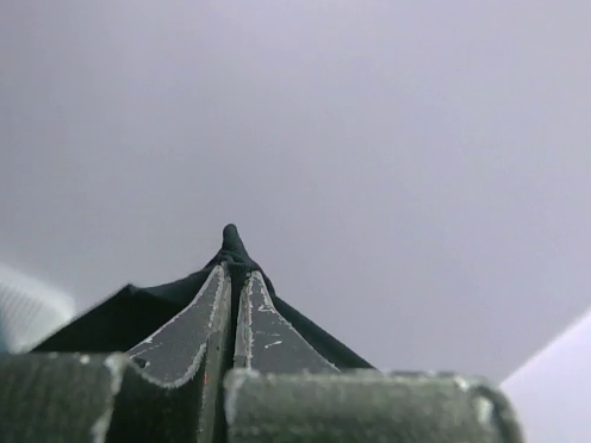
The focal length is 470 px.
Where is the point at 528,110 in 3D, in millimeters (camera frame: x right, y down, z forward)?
(373, -179, 777)

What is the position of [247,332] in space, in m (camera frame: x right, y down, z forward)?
(-0.010, 0.022, 0.091)

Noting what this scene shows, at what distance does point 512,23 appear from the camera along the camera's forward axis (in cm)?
70.9

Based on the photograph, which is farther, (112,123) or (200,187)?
(200,187)

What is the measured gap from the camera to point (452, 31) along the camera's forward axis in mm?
701

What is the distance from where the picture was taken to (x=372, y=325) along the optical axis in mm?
931

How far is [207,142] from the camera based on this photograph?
2.361ft

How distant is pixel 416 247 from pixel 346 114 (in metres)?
0.287

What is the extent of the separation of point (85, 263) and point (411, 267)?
1.921ft

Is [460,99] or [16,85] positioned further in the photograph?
[460,99]

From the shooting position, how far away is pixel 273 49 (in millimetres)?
674

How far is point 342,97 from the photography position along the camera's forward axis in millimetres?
721

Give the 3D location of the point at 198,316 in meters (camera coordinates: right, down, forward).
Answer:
(-0.021, 0.020, 0.099)

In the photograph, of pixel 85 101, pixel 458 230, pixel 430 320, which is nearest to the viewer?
pixel 85 101

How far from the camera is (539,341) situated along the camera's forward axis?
1.018 m

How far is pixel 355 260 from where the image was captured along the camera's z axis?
0.857 meters

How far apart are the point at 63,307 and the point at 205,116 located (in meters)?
0.431

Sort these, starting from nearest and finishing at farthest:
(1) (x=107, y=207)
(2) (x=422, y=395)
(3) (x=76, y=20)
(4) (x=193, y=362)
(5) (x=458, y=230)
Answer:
(2) (x=422, y=395)
(4) (x=193, y=362)
(3) (x=76, y=20)
(1) (x=107, y=207)
(5) (x=458, y=230)

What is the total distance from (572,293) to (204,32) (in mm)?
861

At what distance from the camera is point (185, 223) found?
0.773 m

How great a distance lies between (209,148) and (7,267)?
0.402 metres

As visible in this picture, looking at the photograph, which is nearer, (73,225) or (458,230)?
(73,225)

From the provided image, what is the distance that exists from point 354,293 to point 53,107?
602mm
